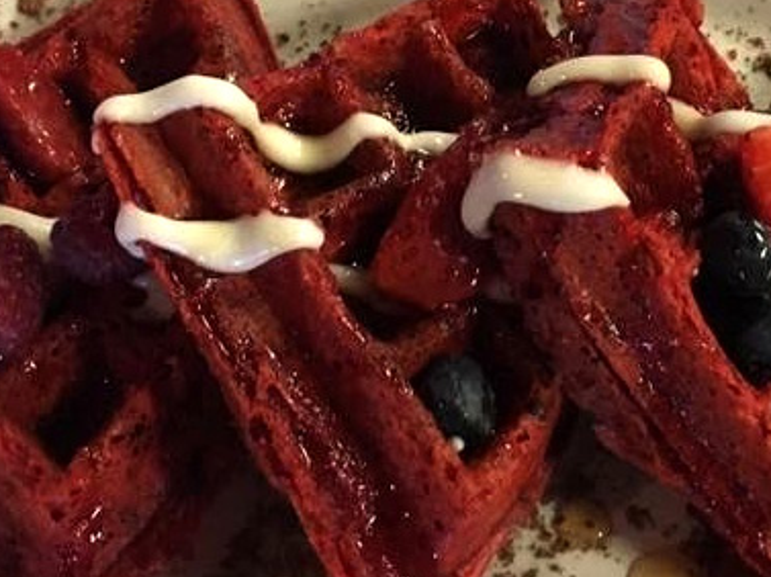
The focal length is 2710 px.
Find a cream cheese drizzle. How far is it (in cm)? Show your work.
Pixel: (258, 129)
Opposite edges: (99, 105), (442, 150)
Apparent size = sqrt((442 - 99)^2 + (150 - 105)^2) = 346 px
True size: about 5.5 cm
Depth = focal length * true size / apparent size = 2710 * 5.5 / 346 = 43.1 cm
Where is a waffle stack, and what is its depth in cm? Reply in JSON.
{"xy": [518, 287], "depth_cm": 41.5}
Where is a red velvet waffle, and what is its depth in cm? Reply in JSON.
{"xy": [93, 363], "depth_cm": 41.8}
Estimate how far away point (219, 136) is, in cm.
41.7
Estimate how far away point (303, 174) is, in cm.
43.3
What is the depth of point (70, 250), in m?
0.412
